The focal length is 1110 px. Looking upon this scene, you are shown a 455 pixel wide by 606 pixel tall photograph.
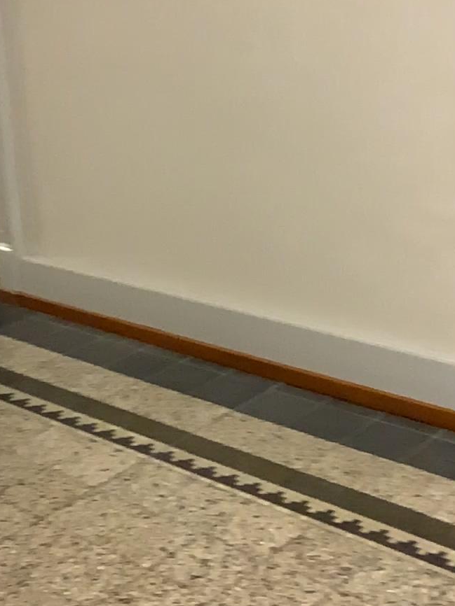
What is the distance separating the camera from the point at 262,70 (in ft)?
11.5

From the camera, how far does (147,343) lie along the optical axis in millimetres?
4093

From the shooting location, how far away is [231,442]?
3359mm

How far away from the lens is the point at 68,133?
13.8 ft

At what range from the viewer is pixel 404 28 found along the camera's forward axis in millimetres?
3137

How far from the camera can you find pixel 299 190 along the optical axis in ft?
11.6

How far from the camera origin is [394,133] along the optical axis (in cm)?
327

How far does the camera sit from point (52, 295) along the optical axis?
4.41 meters

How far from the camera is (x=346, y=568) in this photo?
2.72 m

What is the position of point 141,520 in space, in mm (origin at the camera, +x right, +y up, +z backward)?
(-227, -577, -2974)
